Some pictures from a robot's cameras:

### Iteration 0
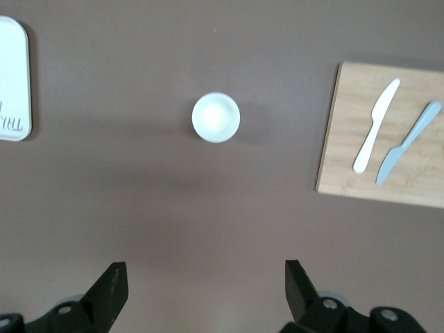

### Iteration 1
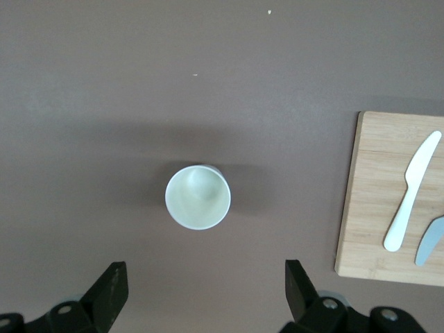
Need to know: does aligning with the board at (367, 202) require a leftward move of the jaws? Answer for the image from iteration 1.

Nope.

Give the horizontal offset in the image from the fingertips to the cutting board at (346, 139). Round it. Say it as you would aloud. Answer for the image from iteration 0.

Twenty-four centimetres to the right.

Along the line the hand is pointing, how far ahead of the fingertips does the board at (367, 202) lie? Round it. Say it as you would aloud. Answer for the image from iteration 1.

Twenty centimetres.

